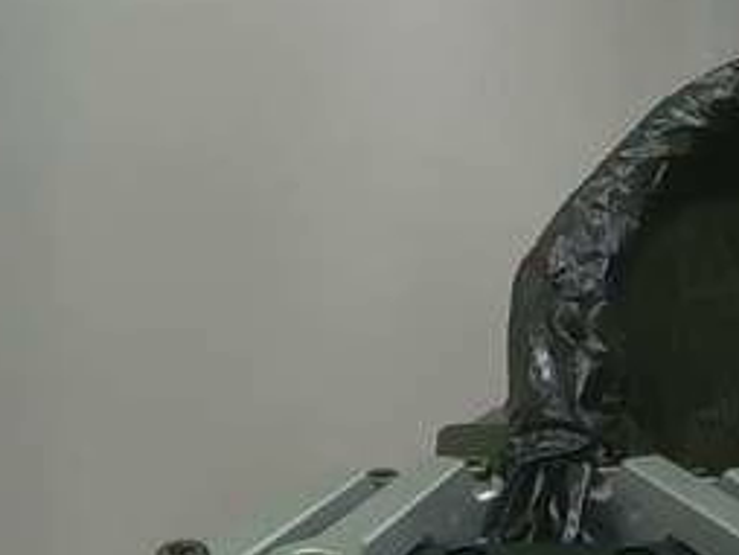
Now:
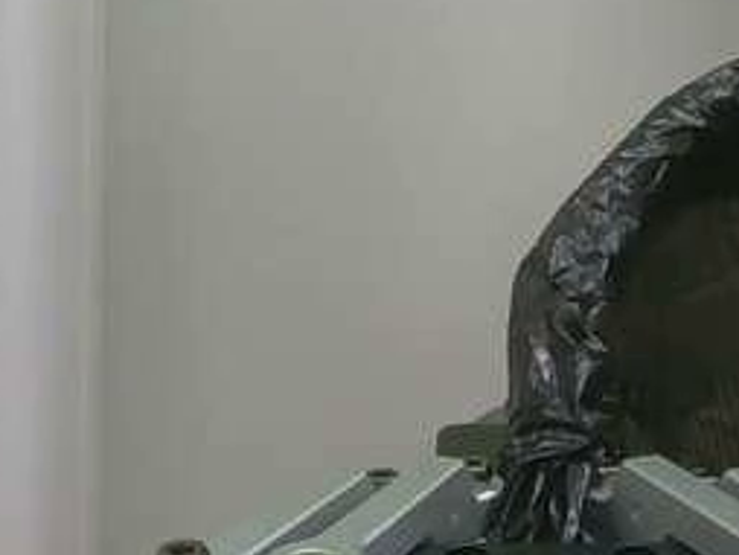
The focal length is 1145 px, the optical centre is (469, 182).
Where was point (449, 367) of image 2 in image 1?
[344, 392]
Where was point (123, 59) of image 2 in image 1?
out of view
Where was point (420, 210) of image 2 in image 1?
[307, 226]
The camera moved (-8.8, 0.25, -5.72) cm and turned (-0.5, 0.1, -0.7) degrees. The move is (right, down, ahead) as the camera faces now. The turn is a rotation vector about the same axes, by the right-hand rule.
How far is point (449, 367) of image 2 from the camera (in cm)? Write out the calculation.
Match in image 1: (344, 392)
Lens distortion: small
Corrected for the turn = (344, 392) rotated by (0.5, -0.1, 0.7) degrees = (340, 380)
Parallax in x = 340 − 449 = -109 px
Pixels from centre = 340 − 469 = -129 px
Depth = (focal length × move right − pixels from centre × move ahead) / parallax = (1145 × (-8.8) − (-129) × (-5.72)) / (-109) = (-10076 − 737.88) / (-109) = -10813.88 / (-109) = 99.2 cm
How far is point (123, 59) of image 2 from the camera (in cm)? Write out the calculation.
Match in image 1: out of view, so can't triangulate
Depth by eye ≈ 86.4 cm
